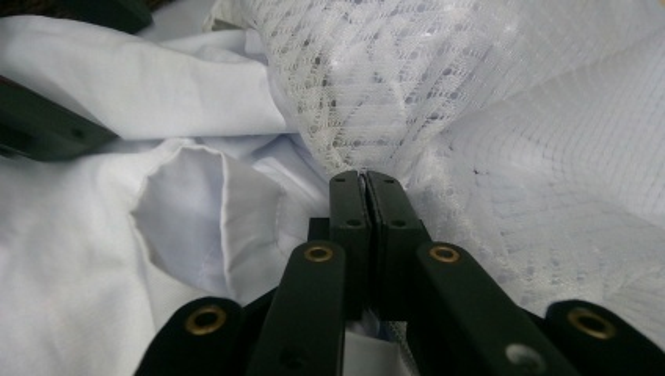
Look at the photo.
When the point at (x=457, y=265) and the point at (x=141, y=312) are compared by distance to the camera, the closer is the point at (x=457, y=265).
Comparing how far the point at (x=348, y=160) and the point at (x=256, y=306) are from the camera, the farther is the point at (x=348, y=160).
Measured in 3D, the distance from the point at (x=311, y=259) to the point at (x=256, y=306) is 14 mm.
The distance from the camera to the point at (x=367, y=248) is 82 mm.
